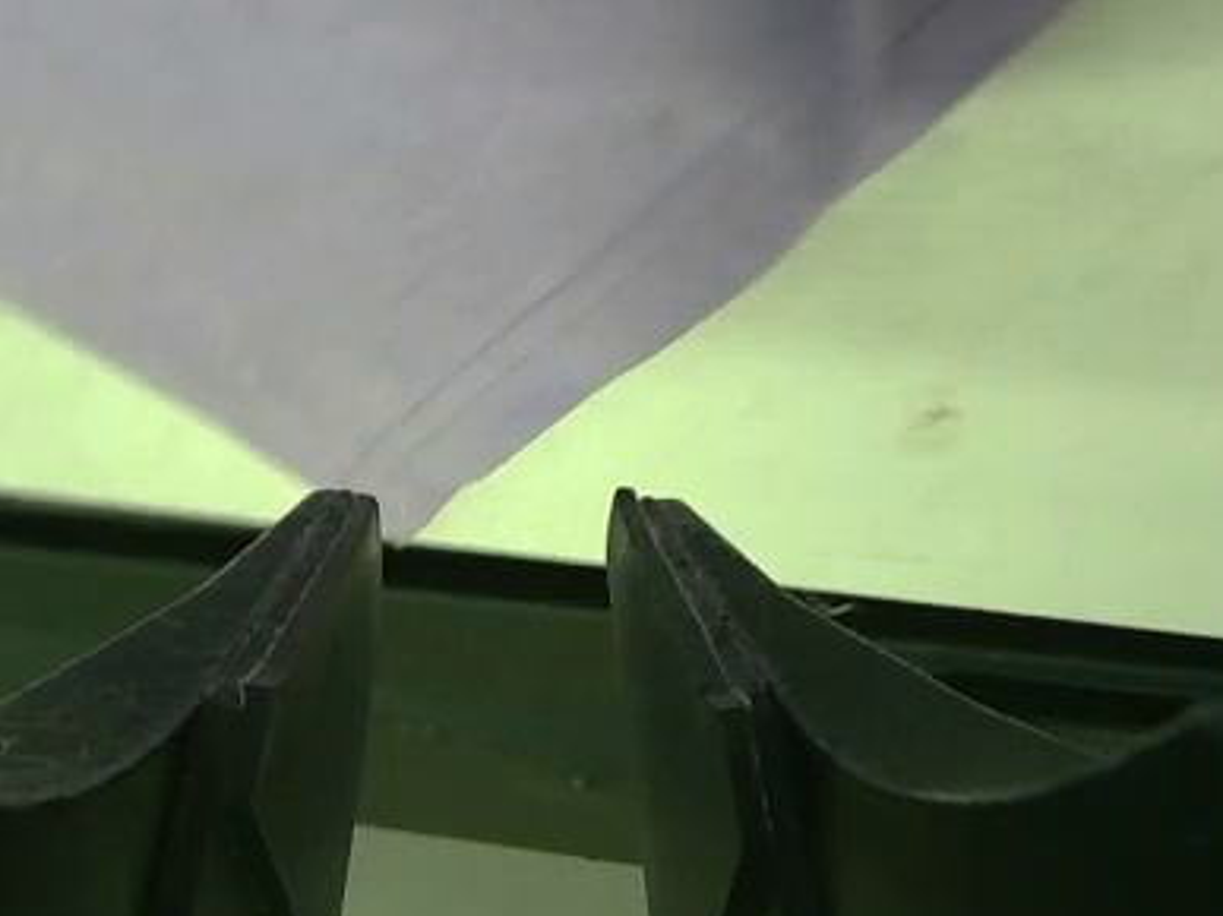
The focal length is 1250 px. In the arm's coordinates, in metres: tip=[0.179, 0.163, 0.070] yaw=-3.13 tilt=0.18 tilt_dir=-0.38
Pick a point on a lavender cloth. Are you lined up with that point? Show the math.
Lavender cloth: at (365, 1)
Where the gripper would land: (552, 149)
Offset right in the picture ≈ -0.029 m
Offset up in the picture ≈ 0.023 m
Picture right, in the arm's axes = (cos(yaw), sin(yaw)) = (cos(-3.13), sin(-3.13)) = (-1.000, -0.012)
Picture up, in the arm's axes = (-sin(yaw), cos(yaw)) = (0.012, -1.000)
Move = offset right · picture right + offset up · picture up = -0.029 · (-1.000, -0.012) + 0.023 · (0.012, -1.000) = (0.029, -0.023) m
New position = tip + move = (0.179, 0.163) + (0.029, -0.023) = (0.208, 0.140) m
Length of the move = √(0.029² + (-0.023)²) = 0.037 m
Lined up (within 0.02 m)? 0.037 ≥ 0.02, so no
